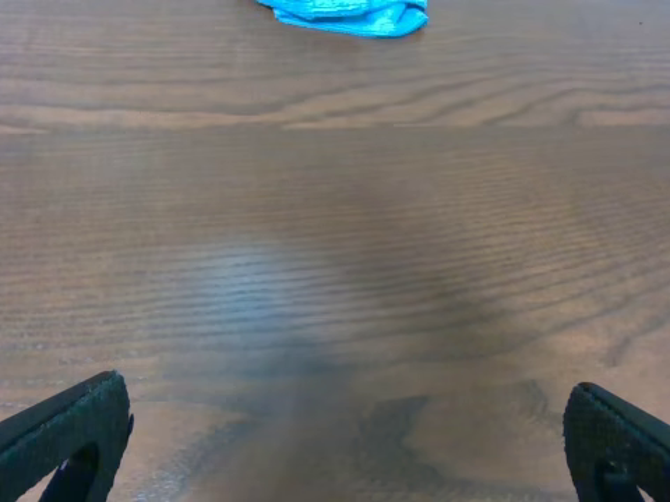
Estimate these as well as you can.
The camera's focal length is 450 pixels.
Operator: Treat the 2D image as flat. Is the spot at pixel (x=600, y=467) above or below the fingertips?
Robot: below
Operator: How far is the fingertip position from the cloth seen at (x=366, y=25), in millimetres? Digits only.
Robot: 344
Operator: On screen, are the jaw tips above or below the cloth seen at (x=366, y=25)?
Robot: below
